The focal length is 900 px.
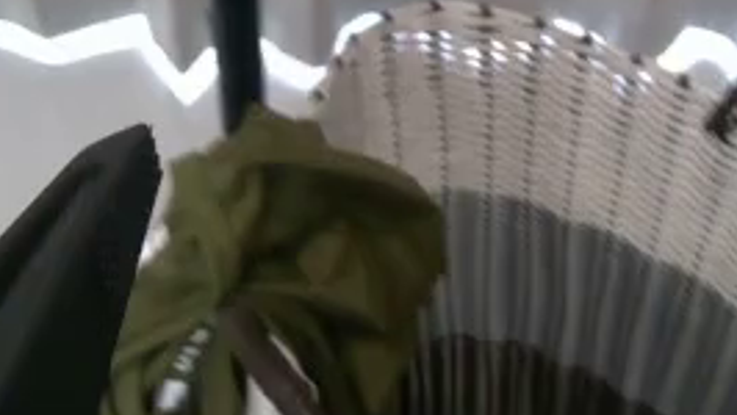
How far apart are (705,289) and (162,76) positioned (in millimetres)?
803

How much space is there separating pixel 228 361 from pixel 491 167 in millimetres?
302

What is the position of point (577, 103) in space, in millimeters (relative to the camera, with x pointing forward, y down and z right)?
(564, -67, 135)

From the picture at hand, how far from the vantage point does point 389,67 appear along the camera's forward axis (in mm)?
585

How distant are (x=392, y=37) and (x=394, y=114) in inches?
2.13

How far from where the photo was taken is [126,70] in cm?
117.5

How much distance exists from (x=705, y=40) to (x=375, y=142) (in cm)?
83.6

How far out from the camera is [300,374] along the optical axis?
1.247ft

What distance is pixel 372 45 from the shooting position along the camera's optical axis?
1.873 feet

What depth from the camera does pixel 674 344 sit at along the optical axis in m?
0.620

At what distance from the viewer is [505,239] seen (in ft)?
2.169

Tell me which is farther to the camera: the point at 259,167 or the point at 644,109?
the point at 644,109

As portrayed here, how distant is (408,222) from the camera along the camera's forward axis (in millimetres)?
393

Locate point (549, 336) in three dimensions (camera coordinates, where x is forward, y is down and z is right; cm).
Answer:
(69.8, 10.0, 14.3)

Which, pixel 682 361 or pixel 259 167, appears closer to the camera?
pixel 259 167

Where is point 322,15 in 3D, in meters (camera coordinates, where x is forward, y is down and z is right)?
(1.186, -0.256, -0.058)

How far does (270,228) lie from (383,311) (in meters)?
0.083

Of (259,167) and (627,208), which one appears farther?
(627,208)

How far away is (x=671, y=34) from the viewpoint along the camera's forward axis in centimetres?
124.8

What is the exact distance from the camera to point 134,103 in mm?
1130

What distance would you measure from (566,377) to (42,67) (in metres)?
0.800
